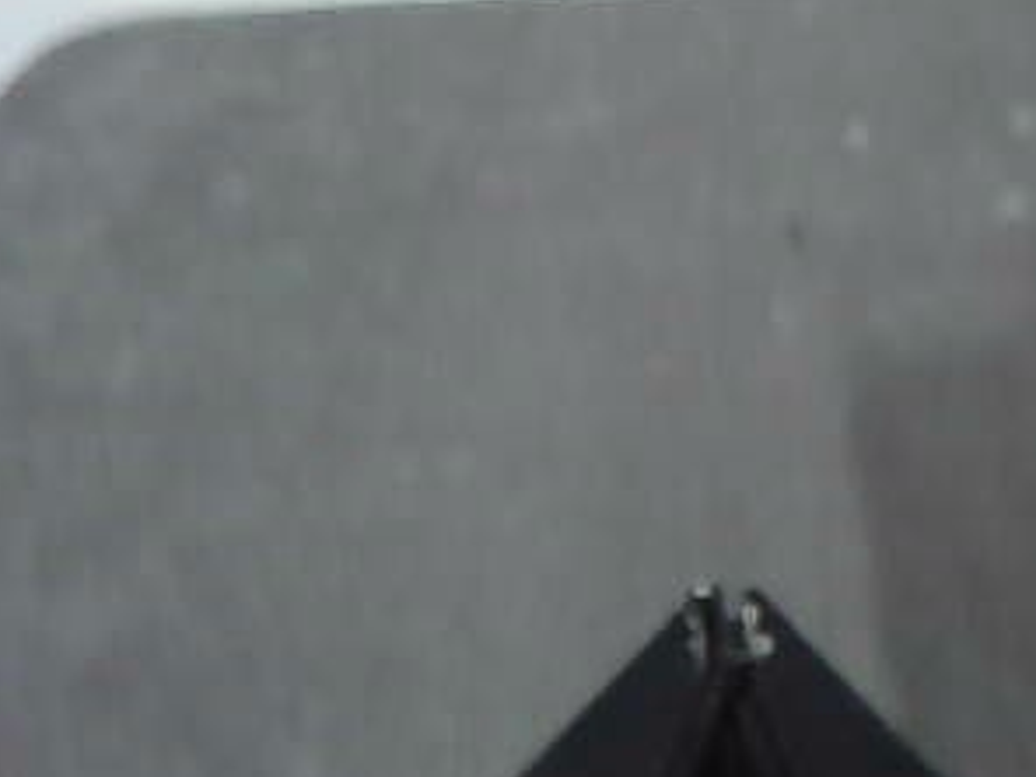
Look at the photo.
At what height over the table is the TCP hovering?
0.159 metres

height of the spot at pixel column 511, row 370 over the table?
0.000 metres

